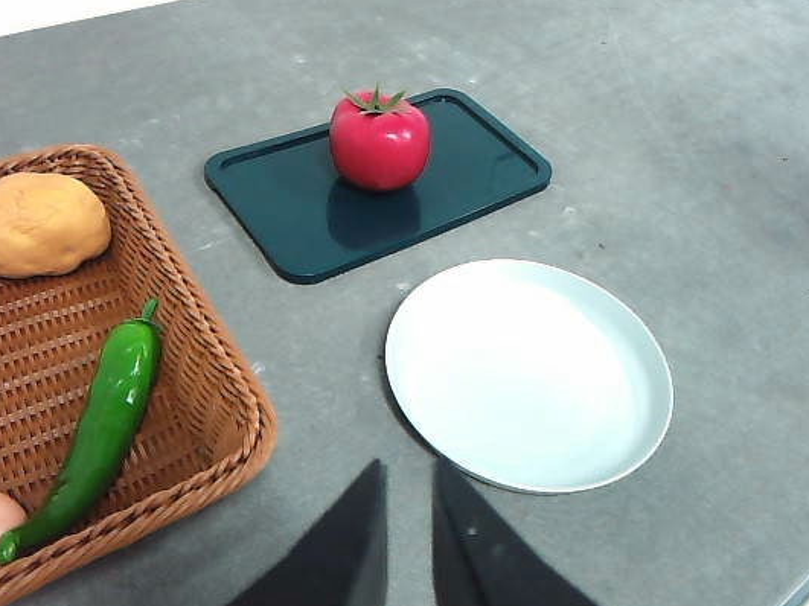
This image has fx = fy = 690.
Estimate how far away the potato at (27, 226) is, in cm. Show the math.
True size ≈ 6.6 cm
Endpoints: (27, 172), (27, 277)
Apparent size = 277 - 172 = 105 px
Depth = focal length · true size / apparent size = 690 · 6.6 / 105 = 43.4 cm
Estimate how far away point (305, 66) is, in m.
0.699
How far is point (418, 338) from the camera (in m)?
0.470
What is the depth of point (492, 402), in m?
0.446
